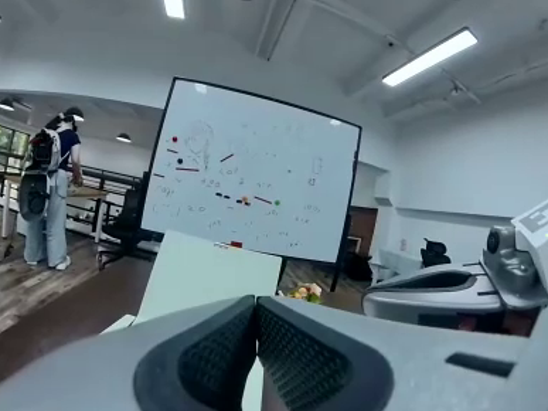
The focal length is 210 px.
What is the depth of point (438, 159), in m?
2.817
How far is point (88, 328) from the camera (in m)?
0.367
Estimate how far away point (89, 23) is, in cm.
257.3
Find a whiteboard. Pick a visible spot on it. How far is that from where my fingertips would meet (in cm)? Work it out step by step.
Where the fingertips would meet: pixel (266, 289), depth ≈ 11.0 cm
Whiteboard: pixel (248, 189), depth ≈ 114.8 cm
Ahead = object depth - fingertip depth = 114.8 - 11.0 = 103.8 cm
Right of the fingertips ≈ -2.3 cm
Down from the fingertips ≈ -6.6 cm
Straight-line distance = sqrt(ahead^2 + right^2 + down^2) = sqrt(103.8^2 + (-2.3)^2 + (-6.6)^2) = 104.0 cm
